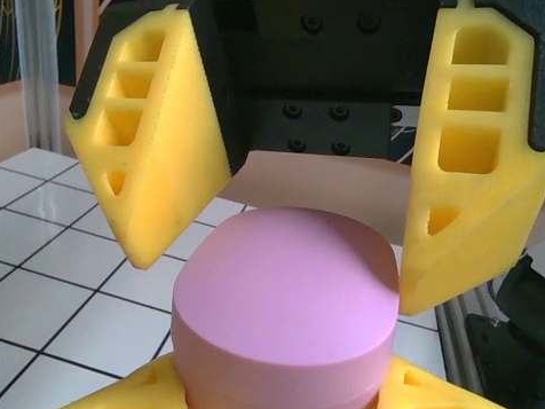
(1) Of the spot at pixel x=492, y=315 and the spot at pixel x=145, y=201, which sits deeper in the scene?
Solution: The spot at pixel x=492, y=315
(2) Measure the straight-line distance from the spot at pixel x=492, y=315 to the spot at pixel x=514, y=293. (in inches)
Solution: 7.1 inches
(3) Which lies at a shorter distance from the camera: the spot at pixel x=124, y=388 or the spot at pixel x=346, y=125?
Solution: The spot at pixel x=124, y=388
